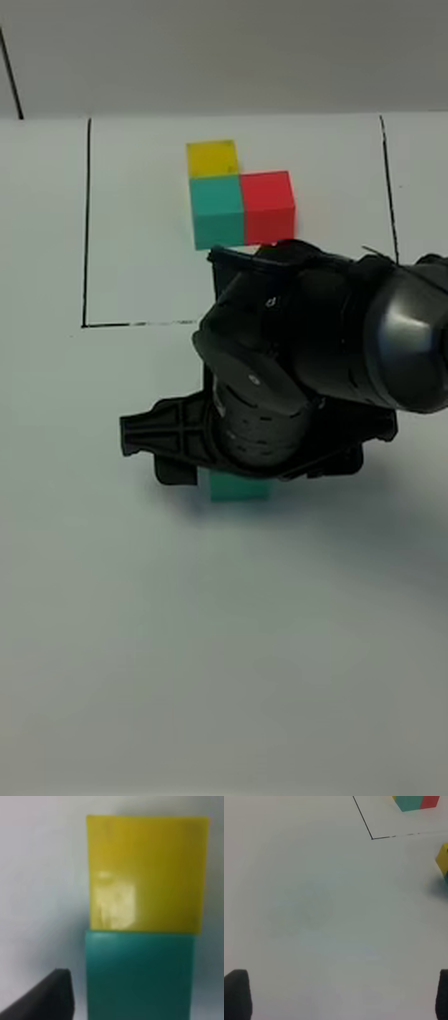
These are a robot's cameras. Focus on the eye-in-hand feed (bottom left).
### Operator question: how far should I jog the arm left/right and up/down to center on the yellow cube @ <148, 873>?
The move is 0.1 inches to the left and 1.8 inches up.

### how far to strafe and how far to raise or lower to aim at the teal-green cube @ <139, 976>
0.2 inches to the left and 0.3 inches up in the tool frame.

